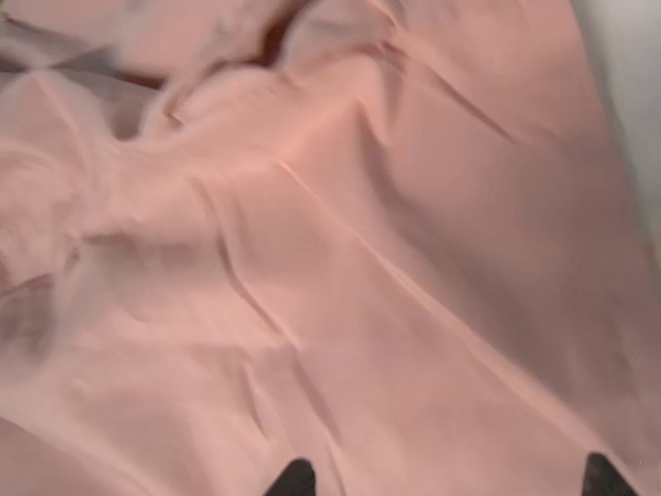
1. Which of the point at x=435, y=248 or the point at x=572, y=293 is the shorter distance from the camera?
point at x=572, y=293
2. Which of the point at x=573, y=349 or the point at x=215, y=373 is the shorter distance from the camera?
point at x=573, y=349
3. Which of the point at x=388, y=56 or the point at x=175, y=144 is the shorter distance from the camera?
point at x=388, y=56
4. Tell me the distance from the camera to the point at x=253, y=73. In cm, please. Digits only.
22
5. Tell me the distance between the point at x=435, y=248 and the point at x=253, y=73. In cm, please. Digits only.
11
